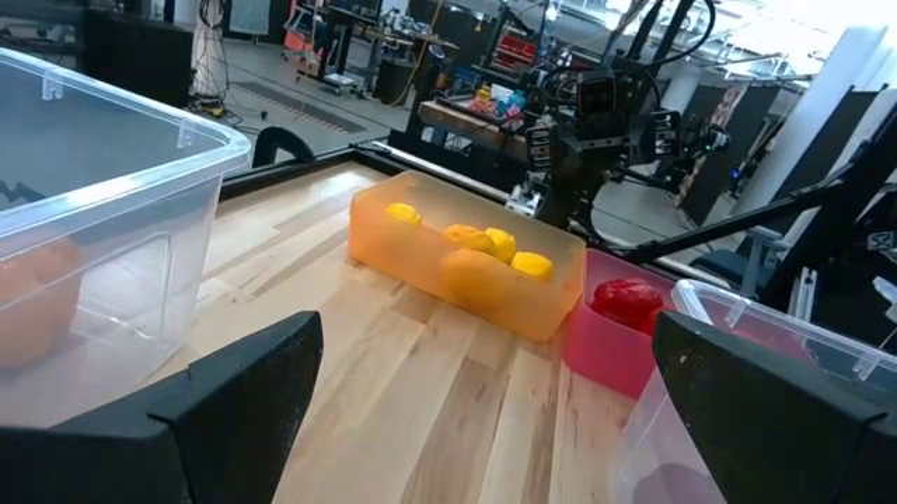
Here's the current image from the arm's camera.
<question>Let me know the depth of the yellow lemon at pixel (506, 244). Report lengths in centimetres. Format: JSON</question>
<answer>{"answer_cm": 55}</answer>
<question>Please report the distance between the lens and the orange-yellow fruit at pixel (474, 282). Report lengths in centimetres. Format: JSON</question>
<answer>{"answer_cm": 46}</answer>
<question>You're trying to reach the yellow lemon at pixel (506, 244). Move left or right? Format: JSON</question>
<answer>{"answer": "right"}</answer>
